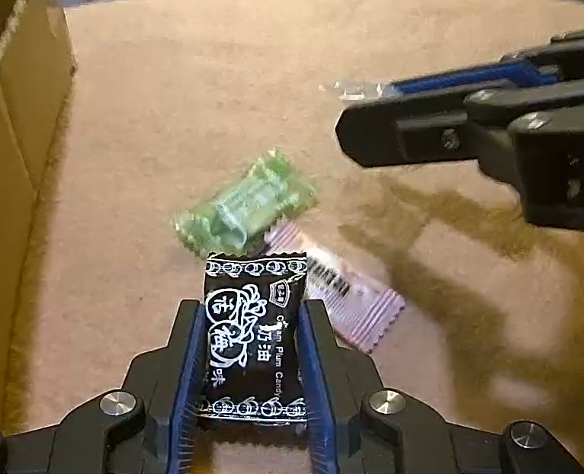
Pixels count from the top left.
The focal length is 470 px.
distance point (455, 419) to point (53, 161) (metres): 0.172
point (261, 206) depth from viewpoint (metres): 0.158
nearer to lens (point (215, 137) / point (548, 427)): point (548, 427)
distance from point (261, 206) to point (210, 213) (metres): 0.018
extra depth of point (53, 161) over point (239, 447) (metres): 0.053
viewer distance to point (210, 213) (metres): 0.154
